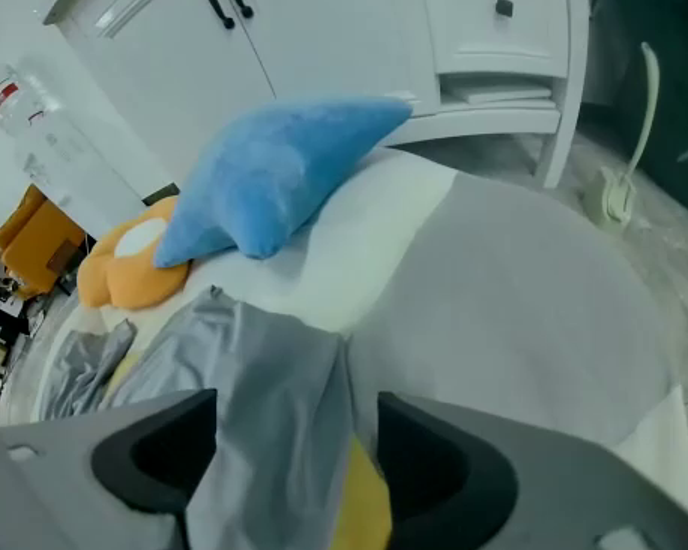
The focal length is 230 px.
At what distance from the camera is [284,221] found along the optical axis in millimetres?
159

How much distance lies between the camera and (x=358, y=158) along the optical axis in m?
0.246

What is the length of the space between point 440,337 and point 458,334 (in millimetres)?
13

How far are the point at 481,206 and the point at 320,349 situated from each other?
0.670ft

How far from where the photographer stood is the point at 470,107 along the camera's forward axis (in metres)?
0.379

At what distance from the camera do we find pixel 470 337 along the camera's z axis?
0.154m

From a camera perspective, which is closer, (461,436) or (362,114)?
(461,436)

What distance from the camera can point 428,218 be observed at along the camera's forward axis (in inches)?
9.46

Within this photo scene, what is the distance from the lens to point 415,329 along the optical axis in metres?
0.175

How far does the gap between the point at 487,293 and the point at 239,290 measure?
0.242 metres

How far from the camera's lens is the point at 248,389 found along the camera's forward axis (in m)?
0.138

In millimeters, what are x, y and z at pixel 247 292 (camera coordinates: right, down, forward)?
(-108, 19, 239)

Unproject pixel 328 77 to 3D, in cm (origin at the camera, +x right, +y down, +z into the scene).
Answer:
(-1.1, -34.6, 33.2)

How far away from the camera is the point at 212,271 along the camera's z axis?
0.281 meters

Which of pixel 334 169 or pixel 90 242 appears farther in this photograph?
pixel 90 242

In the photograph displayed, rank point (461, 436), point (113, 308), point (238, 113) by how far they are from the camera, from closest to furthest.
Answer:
point (461, 436), point (113, 308), point (238, 113)

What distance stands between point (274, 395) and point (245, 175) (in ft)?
0.550

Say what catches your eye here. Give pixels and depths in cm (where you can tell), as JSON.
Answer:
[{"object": "yellow cloth", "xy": [362, 531]}, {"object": "blue cushion", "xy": [280, 175], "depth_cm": 17.1}, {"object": "orange toy", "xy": [125, 268], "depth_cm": 24.7}]
